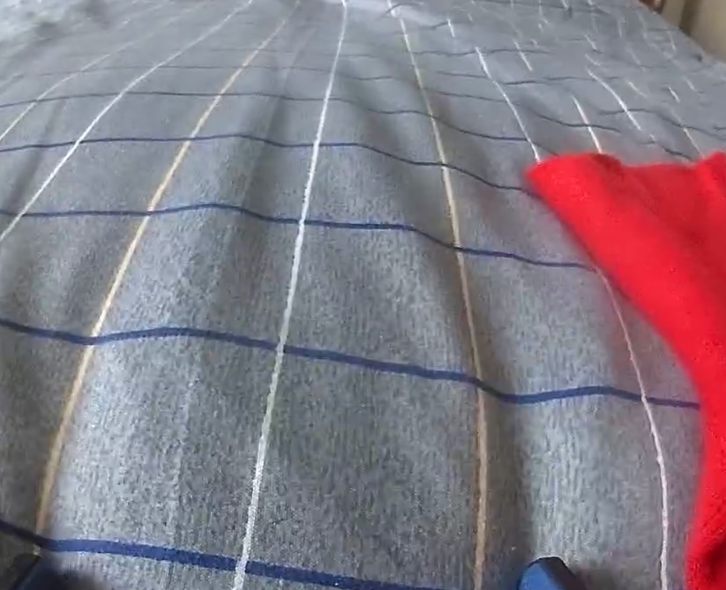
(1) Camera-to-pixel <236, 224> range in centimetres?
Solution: ~15.5 centimeters
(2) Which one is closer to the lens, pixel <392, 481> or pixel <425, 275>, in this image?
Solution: pixel <392, 481>
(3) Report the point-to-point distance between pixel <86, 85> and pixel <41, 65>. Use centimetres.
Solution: ~7.9 centimeters
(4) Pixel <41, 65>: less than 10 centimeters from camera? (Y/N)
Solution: N
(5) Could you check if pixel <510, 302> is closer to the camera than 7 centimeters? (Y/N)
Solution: N
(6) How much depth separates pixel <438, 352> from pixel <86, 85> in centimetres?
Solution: ~12.4 centimeters
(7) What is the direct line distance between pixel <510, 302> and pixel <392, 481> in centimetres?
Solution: ~6.7 centimeters
